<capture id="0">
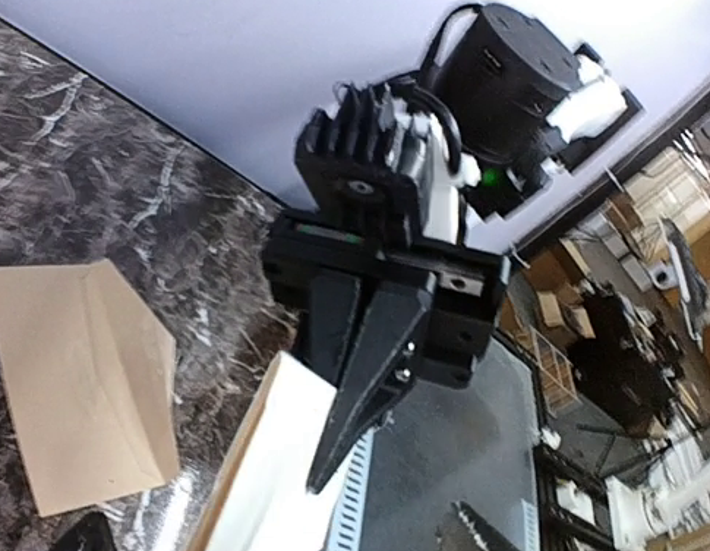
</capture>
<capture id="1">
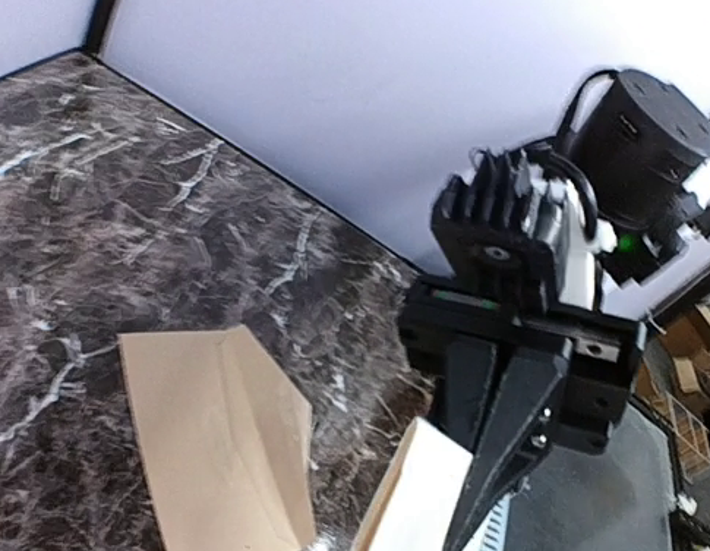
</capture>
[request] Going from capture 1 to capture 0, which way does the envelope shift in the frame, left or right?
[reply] left
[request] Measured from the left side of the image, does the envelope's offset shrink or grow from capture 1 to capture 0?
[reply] shrink
